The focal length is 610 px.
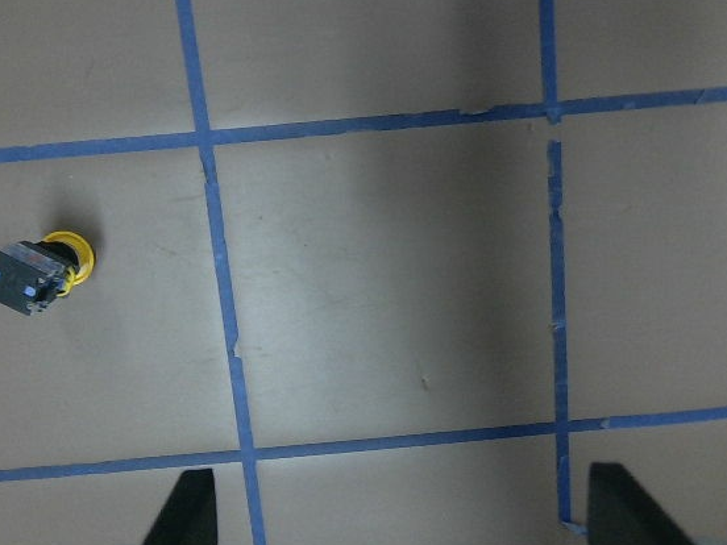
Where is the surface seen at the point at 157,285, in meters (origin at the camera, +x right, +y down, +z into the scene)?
(-0.147, 0.009, 0.433)

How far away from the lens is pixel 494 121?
41.8 cm

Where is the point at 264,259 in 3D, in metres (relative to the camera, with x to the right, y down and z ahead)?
(-0.071, -0.009, 0.432)

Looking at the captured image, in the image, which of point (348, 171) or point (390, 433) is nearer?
point (348, 171)

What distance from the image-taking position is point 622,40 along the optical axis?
0.409 meters

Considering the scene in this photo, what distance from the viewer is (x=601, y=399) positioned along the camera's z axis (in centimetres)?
46.7

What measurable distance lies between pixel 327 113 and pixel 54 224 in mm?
205

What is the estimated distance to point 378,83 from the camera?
16.09 inches

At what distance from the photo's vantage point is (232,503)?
474 mm

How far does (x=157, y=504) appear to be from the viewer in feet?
1.546

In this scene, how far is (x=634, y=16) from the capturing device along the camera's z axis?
40.6 centimetres

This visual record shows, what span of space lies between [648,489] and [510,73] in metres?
0.337

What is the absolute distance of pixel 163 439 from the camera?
459 millimetres

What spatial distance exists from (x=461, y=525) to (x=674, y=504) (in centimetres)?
16.9

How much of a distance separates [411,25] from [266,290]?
0.677 feet

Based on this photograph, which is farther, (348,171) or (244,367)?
(244,367)

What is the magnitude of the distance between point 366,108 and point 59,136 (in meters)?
0.209

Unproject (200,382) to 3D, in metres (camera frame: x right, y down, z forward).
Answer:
(-0.120, 0.081, 0.451)

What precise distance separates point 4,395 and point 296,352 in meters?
0.218

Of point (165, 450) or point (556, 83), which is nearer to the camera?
point (556, 83)

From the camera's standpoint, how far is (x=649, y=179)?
16.98 inches
